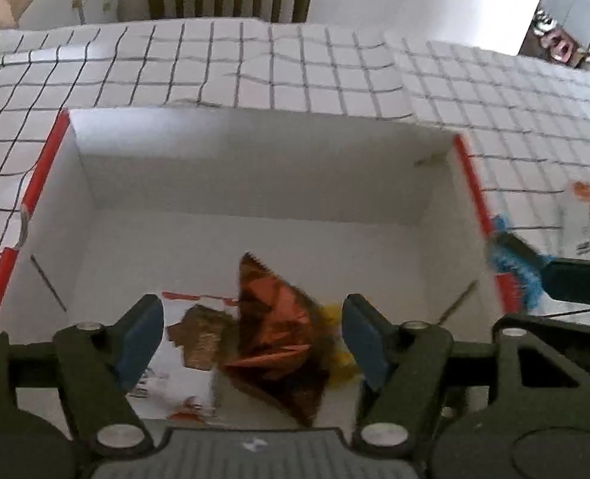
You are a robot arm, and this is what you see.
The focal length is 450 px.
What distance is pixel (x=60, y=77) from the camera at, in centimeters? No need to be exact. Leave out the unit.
44
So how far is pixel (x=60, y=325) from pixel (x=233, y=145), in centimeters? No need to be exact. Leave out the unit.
17
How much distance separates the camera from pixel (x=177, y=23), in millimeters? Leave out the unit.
517
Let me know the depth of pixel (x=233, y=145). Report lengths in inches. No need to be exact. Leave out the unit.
12
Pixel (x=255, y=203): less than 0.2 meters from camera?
no
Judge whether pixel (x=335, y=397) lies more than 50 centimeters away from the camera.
no
